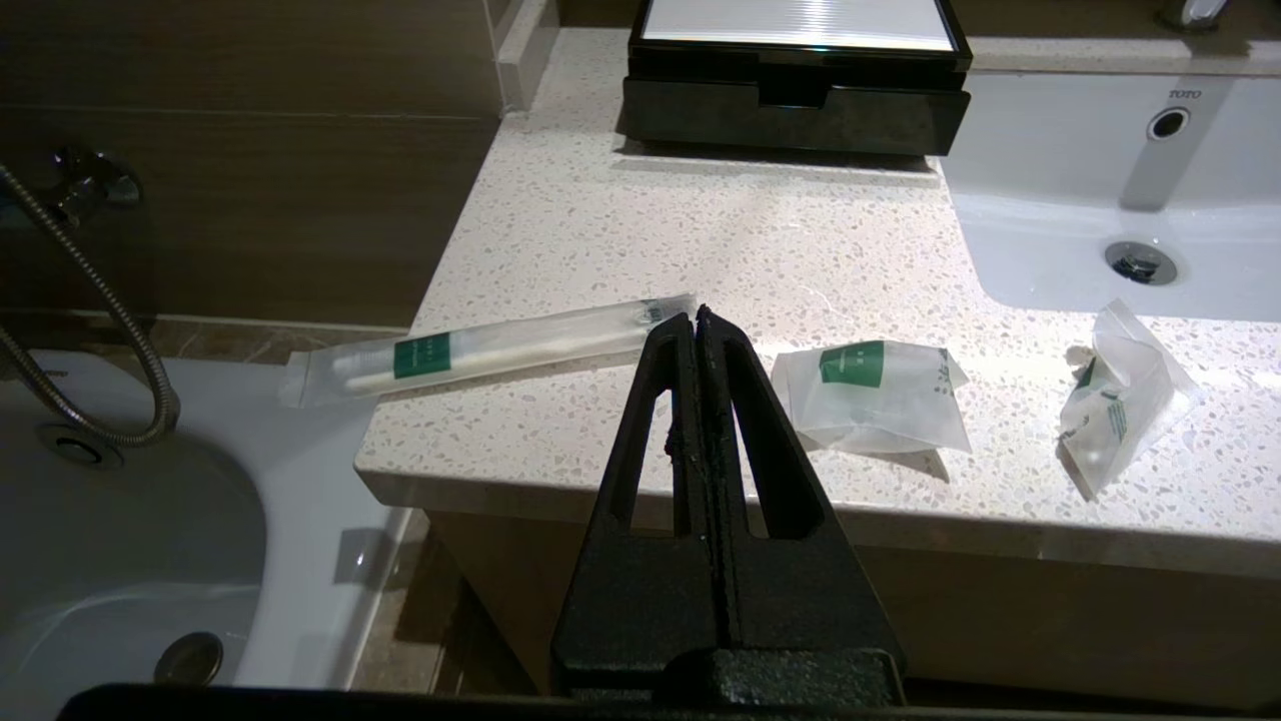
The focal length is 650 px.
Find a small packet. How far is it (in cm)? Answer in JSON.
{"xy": [865, 392], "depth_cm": 28.4}
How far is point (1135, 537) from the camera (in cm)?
27.4
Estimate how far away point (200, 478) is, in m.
0.68
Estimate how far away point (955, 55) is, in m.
0.39
